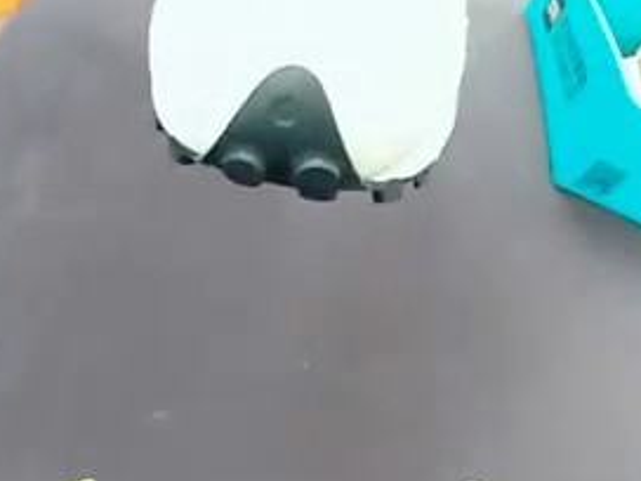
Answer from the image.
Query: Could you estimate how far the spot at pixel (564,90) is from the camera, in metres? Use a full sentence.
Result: Measured from the camera, the spot at pixel (564,90) is 0.495 m away.
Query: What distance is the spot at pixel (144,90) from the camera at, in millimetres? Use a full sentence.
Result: From the lens, the spot at pixel (144,90) is about 442 mm away.
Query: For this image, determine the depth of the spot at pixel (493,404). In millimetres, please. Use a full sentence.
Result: Measured from the camera, the spot at pixel (493,404) is 352 mm away.
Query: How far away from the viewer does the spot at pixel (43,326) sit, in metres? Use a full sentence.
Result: The camera is separated from the spot at pixel (43,326) by 0.317 m.
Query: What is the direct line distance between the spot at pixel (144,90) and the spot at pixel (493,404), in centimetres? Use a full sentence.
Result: In the real scene, the spot at pixel (144,90) and the spot at pixel (493,404) are separated by 41.4 cm, point to point.
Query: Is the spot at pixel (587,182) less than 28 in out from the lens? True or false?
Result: true
